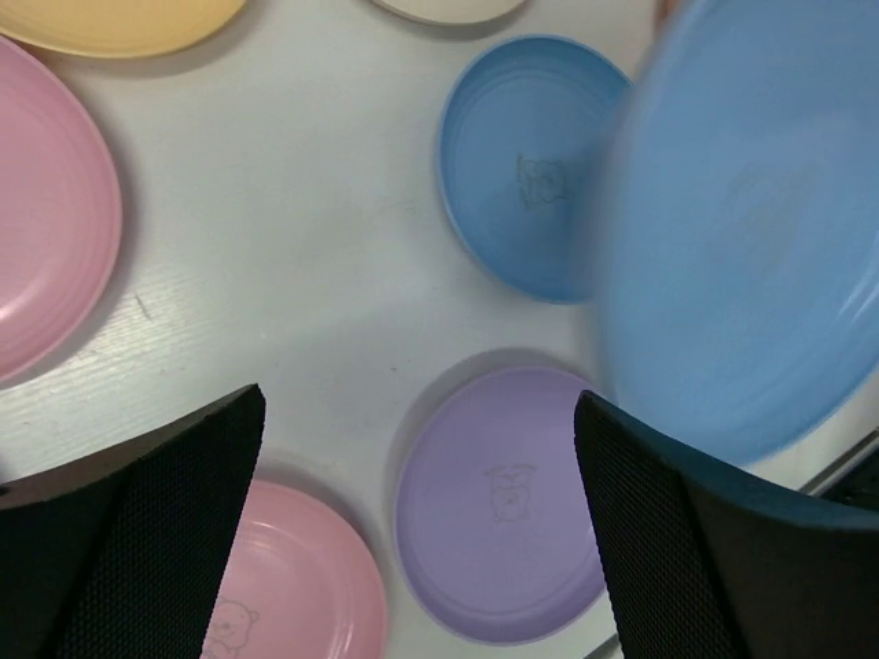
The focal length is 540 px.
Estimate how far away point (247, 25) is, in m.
0.337
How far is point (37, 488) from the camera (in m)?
0.078
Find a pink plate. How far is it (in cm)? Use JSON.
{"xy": [59, 184], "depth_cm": 29.9}
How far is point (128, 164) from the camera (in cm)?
31.4
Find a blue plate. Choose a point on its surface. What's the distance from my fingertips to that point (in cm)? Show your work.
Where the fingertips would meet: pixel (416, 396), depth ≈ 14.9 cm
Blue plate: pixel (529, 109), depth ≈ 40.8 cm
Forward = object depth − fingertip depth = 40.8 − 14.9 = 25.9 cm
Right of the fingertips ≈ 7.6 cm
Down from the fingertips ≈ -18.8 cm
Total distance = √(forward² + right² + down²) = √(25.9² + 7.6² + (-18.8)²) = 32.9 cm
